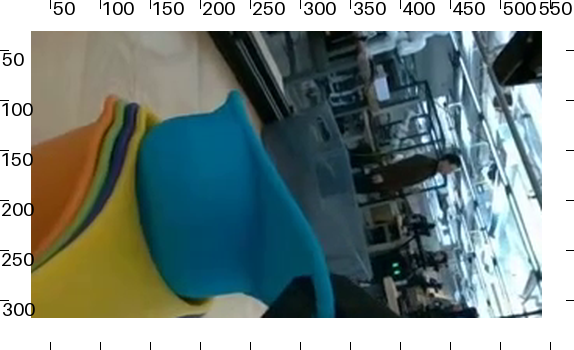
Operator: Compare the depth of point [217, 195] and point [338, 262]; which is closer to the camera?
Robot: point [217, 195]
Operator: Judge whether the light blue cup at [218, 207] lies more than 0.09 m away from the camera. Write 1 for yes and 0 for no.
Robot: 1
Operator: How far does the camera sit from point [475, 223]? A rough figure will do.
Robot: 4.36 m
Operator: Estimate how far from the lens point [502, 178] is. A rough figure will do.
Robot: 4.31 m
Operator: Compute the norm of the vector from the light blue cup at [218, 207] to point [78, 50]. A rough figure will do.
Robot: 0.18 m
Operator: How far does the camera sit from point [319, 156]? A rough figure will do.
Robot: 0.61 m
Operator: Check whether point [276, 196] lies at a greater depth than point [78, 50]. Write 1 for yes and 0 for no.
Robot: 0
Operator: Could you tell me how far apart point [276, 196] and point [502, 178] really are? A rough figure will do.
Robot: 4.57 m
